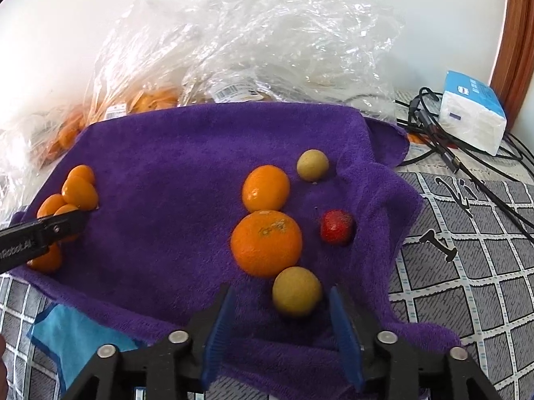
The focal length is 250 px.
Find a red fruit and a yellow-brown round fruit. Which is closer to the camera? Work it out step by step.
Red fruit: at (337, 223), depth ≈ 15.1 cm
Yellow-brown round fruit: at (297, 287), depth ≈ 12.4 cm
Depths: 12.4 < 15.1
Closer: yellow-brown round fruit
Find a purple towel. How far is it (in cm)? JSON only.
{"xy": [152, 258], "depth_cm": 16.2}
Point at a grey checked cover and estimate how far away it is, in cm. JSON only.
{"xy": [485, 289], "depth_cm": 13.3}
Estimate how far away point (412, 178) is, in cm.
19.4
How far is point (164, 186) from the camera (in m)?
0.20
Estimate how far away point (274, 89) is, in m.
0.24
